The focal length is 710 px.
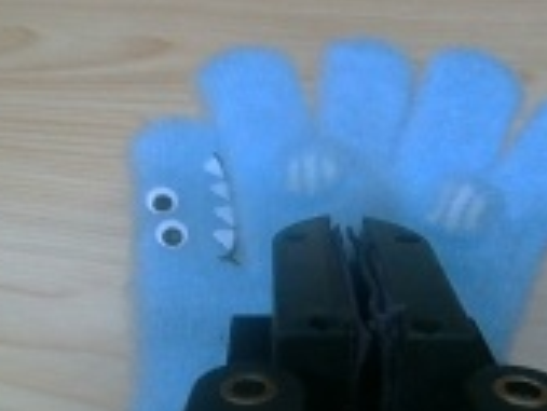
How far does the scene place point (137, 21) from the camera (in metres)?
0.250

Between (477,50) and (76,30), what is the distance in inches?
5.37

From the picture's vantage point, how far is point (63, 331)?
0.610 feet

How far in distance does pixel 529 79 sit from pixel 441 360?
0.543ft

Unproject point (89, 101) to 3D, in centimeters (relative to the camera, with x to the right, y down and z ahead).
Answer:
(-6.0, -3.3, 23.1)

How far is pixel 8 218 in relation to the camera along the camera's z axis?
0.208m

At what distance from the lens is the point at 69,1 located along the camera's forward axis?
0.259m

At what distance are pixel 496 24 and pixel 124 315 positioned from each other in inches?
5.98

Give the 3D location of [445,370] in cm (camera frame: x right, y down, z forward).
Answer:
(1.9, 1.8, 7.7)

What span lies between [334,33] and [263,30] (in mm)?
24

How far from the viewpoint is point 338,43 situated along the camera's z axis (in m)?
0.235

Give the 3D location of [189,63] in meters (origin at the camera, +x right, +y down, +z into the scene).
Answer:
(-0.028, -0.047, 0.237)

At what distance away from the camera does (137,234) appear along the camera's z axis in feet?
0.648

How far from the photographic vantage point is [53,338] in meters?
0.185

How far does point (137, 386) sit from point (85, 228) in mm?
52

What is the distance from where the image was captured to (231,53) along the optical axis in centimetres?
23.7

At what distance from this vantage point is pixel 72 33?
0.249 meters
